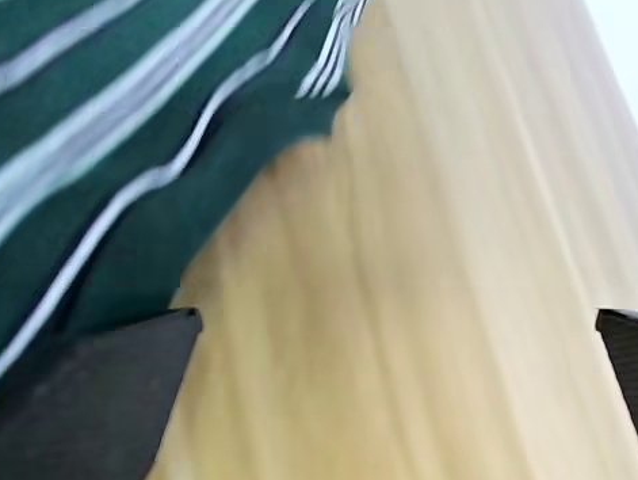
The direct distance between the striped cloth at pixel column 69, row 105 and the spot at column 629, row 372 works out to 6.1 in.
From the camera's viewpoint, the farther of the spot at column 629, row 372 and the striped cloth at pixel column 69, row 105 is the striped cloth at pixel column 69, row 105.
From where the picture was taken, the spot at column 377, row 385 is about 5.8 in away.
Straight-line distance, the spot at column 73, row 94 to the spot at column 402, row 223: 5.3 in.
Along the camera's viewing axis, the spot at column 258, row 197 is 5.9 in out.
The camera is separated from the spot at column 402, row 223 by 7.8 in.
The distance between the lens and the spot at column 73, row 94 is 5.1 in.
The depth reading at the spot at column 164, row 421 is 3.0 in.
